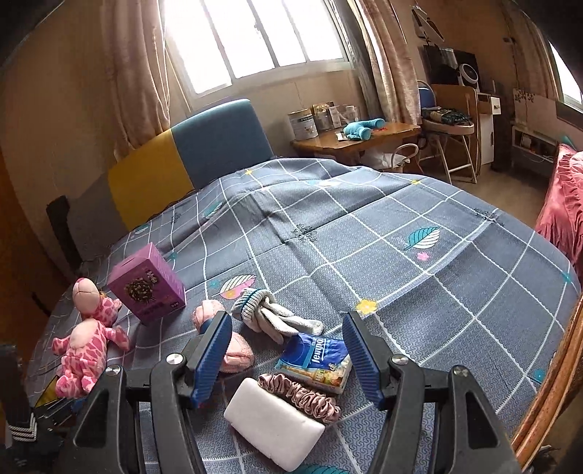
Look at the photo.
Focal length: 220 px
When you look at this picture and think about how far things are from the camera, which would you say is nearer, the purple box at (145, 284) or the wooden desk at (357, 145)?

The purple box

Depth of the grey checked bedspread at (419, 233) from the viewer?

32.9 cm

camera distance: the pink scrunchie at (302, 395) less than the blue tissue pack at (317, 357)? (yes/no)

Yes

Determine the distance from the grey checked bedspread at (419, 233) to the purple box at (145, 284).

46.4 cm

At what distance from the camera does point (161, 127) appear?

82.1 cm

